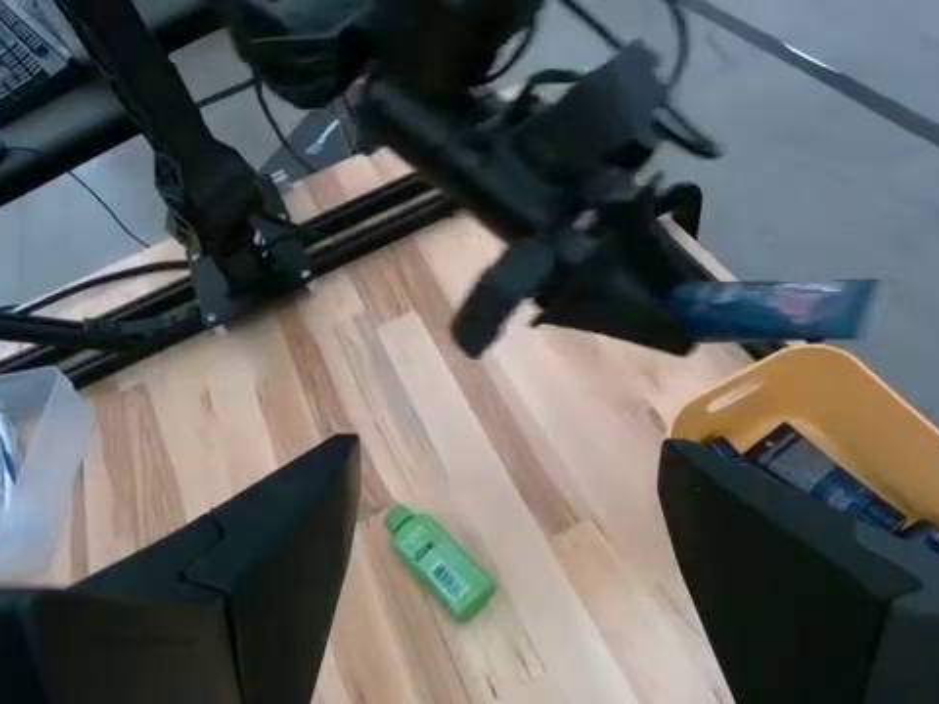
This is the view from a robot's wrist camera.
(1) Along the horizontal axis of the image, is the small green bottle at (443, 568) left or right of the yellow bin at (812, 390)?
[A] right
[B] left
Solution: B
(2) With a forward move of 30 inches, do the fingertips end up beyond where they'd be level with the small green bottle at (443, 568)?
[A] Yes
[B] No
Solution: A
